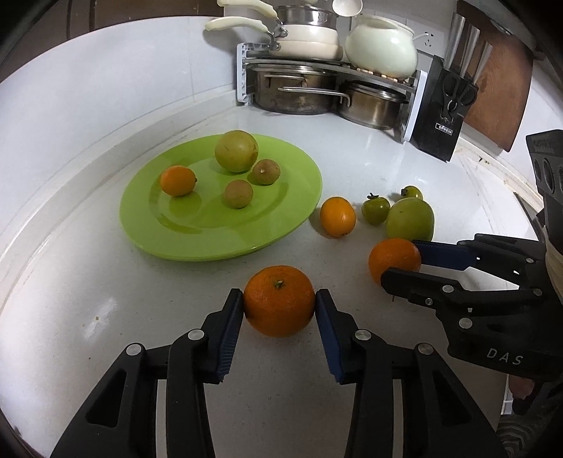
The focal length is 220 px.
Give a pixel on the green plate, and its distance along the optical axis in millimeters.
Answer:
(197, 243), 160 millimeters

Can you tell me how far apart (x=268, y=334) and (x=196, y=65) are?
0.476 meters

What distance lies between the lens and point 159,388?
98mm

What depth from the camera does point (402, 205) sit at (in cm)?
16.3

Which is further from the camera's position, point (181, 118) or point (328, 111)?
point (328, 111)

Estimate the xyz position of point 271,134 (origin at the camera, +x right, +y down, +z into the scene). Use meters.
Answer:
(-0.014, -0.178, 0.337)

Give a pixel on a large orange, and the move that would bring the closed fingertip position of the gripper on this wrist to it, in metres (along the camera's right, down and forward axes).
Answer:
(279, 301), offset (0.000, -0.004, -0.025)

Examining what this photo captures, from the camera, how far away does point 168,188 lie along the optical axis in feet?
0.640

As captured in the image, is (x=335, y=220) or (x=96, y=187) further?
(x=96, y=187)

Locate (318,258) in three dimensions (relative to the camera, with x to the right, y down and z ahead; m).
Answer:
(0.032, 0.016, 0.173)

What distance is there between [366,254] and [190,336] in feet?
0.505

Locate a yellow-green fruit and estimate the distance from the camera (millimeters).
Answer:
(236,150), 214 millimeters

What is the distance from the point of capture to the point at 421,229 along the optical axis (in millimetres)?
151

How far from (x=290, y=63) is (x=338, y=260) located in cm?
41.1

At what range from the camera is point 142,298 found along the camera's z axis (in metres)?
0.141

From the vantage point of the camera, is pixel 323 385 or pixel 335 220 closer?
pixel 323 385

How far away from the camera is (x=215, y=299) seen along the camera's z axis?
14.7 centimetres

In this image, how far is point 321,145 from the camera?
1.042ft

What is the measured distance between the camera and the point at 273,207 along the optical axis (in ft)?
0.650

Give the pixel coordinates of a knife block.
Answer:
[447,116]

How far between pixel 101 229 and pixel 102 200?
2.53 inches
